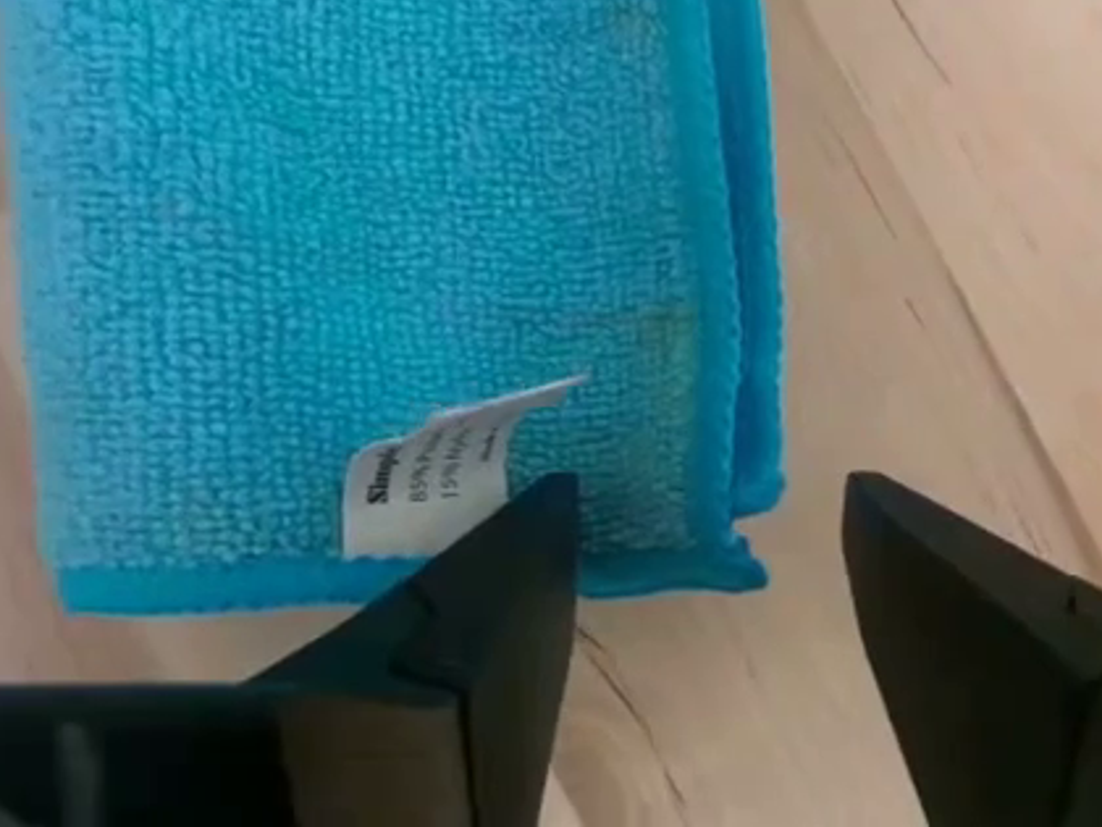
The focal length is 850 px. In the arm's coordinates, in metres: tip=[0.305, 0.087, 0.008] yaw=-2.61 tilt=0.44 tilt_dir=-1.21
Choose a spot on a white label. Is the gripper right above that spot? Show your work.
White label: pixel (442, 473)
Where the gripper would land: (716, 496)
Gap right in the image: about -0.037 m
Gap up in the image: about 0.003 m
Image right, in the arm's axes = (cos(yaw), sin(yaw)) = (cos(-2.61), sin(-2.61)) = (-0.862, -0.507)
Image up, in the arm's axes = (-sin(yaw), cos(yaw)) = (0.507, -0.862)
Move = gap right * image right + gap up * image up = -0.037 * (-0.862, -0.507) + 0.003 * (0.507, -0.862) = (0.033, 0.016) m
New position = tip + move = (0.305, 0.087) + (0.033, 0.016) = (0.338, 0.103) m
Length of the move = sqrt(0.033^2 + 0.016^2) = 0.037 m
Lined up (within 0.02 m)? 0.037 >= 0.02, so no
